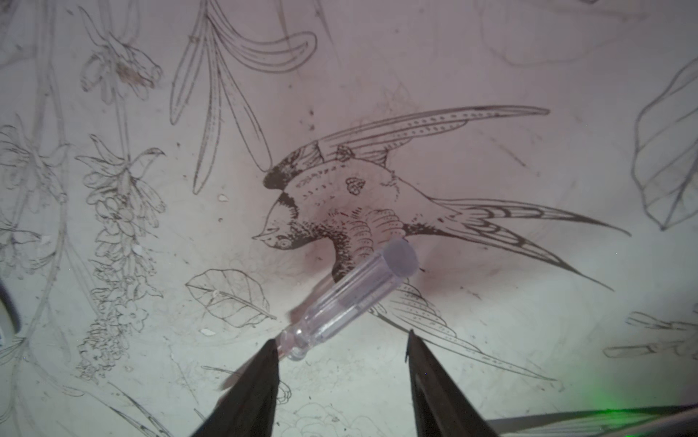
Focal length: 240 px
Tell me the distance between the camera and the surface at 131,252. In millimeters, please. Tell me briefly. It's 131 mm away.
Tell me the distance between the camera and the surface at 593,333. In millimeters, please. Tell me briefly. It's 105 mm away.
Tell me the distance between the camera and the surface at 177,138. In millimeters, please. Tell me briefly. It's 109 mm away.
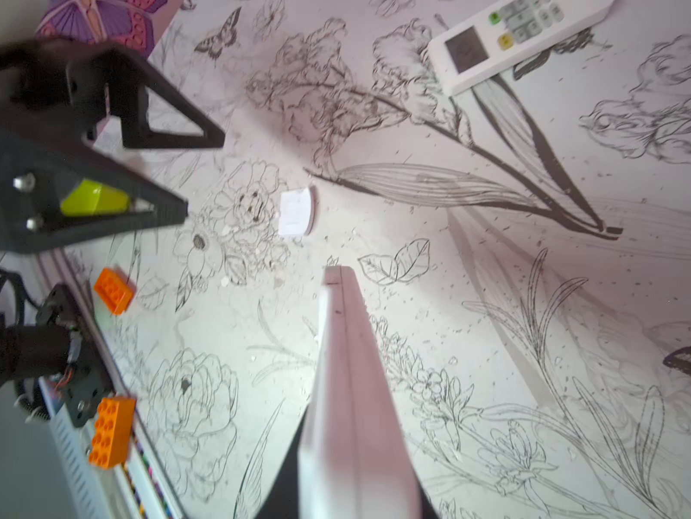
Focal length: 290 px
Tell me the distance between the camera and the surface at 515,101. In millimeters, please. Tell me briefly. It's 246 mm away.
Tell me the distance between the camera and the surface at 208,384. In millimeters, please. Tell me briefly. It's 316 mm away.
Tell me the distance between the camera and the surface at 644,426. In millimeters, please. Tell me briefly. It's 186 mm away.
